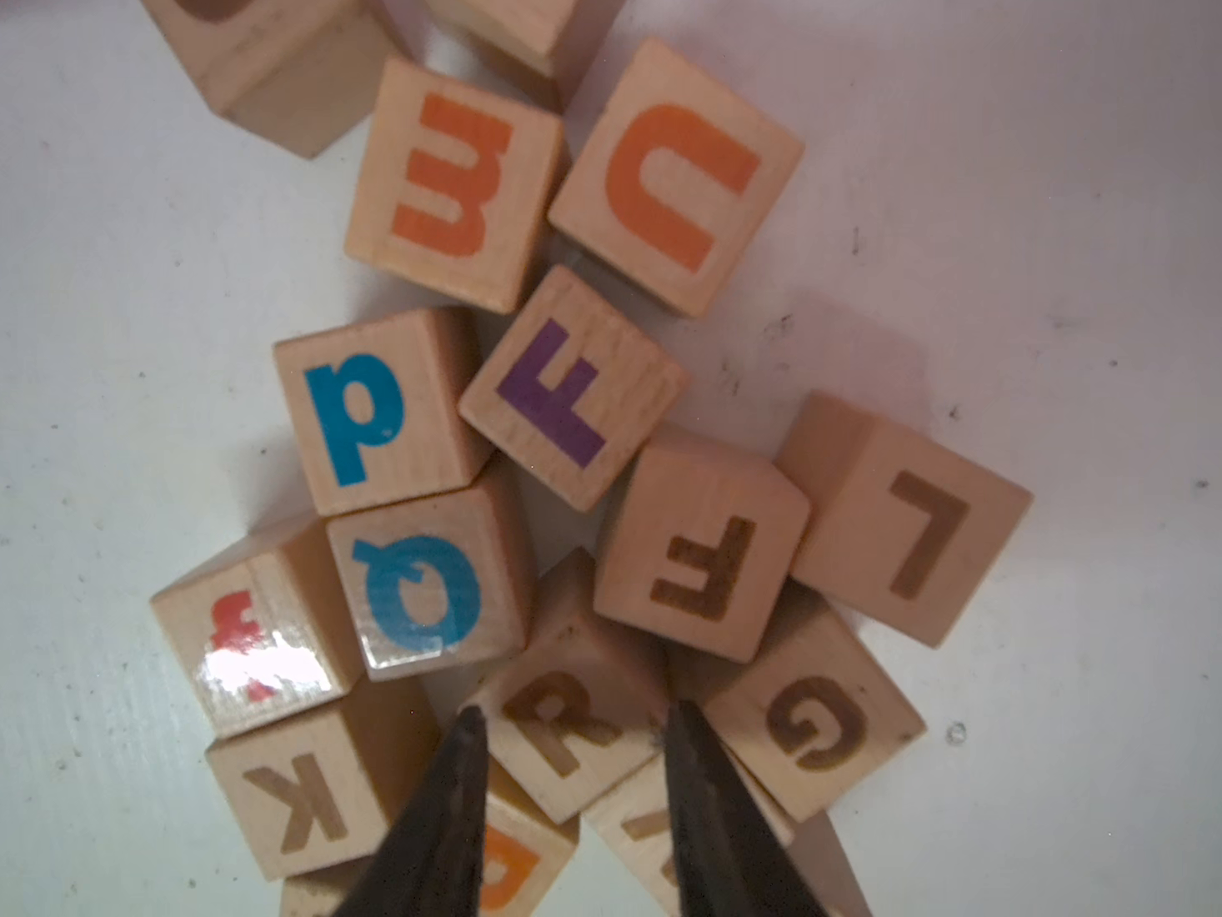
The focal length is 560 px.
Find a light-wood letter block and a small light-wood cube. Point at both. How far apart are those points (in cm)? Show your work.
Light-wood letter block: at (573, 390), depth ≈ 9.5 cm
Small light-wood cube: at (913, 523), depth ≈ 9.5 cm
Offset across the image ≈ 6.1 cm
Depth offset = 9.5 - 9.5 = 0.0 cm
Total distance = √(offset across the image² + depth offset²) = √(6.1² + 0.0²) = 6.1 cm
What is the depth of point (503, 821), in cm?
10.9
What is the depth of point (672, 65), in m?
0.086
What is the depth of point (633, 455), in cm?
9.8
